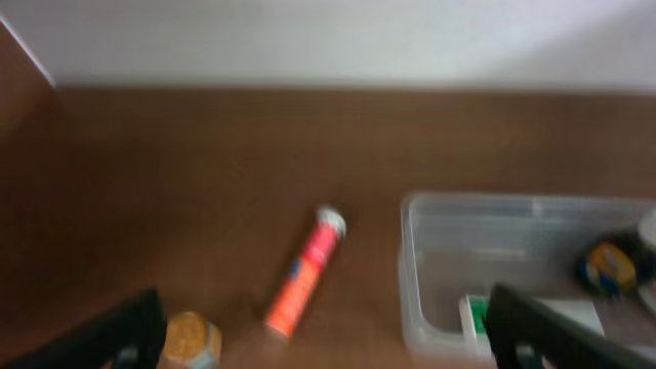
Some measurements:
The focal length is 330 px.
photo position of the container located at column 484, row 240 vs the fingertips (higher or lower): higher
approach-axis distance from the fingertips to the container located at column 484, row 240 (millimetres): 232
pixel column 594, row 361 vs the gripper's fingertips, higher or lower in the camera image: lower
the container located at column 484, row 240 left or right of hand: right
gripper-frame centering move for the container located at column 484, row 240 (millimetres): right: 171, then down: 143
